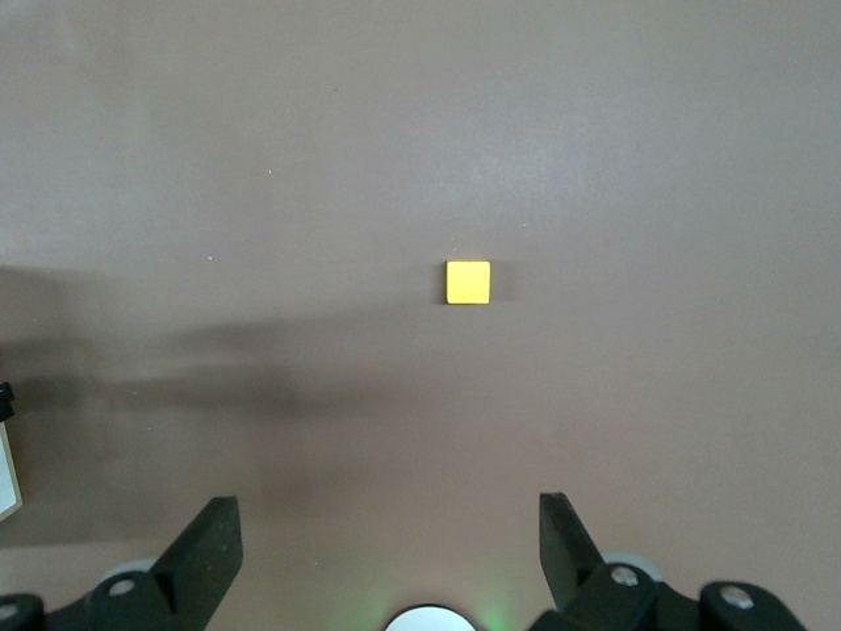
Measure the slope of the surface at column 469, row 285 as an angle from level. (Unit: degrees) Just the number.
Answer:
4
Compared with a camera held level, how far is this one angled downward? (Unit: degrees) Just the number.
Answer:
80
